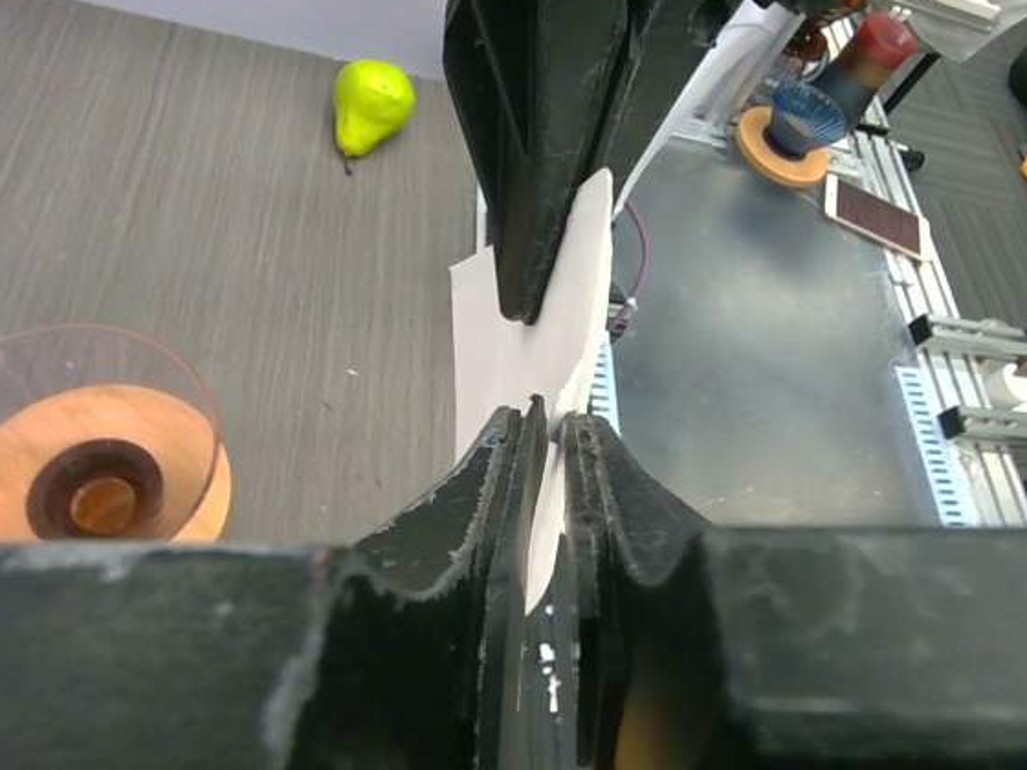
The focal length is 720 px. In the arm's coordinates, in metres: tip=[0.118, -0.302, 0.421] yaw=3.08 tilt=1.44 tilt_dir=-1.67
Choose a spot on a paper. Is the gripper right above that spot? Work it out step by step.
Paper: pixel (494, 352)
Where the gripper would land: (374, 669)
Gap right in the image ≈ -0.004 m
Gap up in the image ≈ 0.038 m
Image right, in the arm's axes = (cos(yaw), sin(yaw)) = (cos(3.08), sin(3.08)) = (-0.998, 0.062)
Image up, in the arm's axes = (-sin(yaw), cos(yaw)) = (-0.062, -0.998)
Move = gap right × image right + gap up × image up = -0.004 × (-0.998, 0.062) + 0.038 × (-0.062, -0.998) = (0.002, -0.038) m
New position = tip + move = (0.118, -0.302) + (0.002, -0.038) = (0.120, -0.340) m
Length of the move = √(0.002² + (-0.038)²) = 0.038 m
Lined up (within 0.02 m)? 0.038 ≥ 0.02, so no
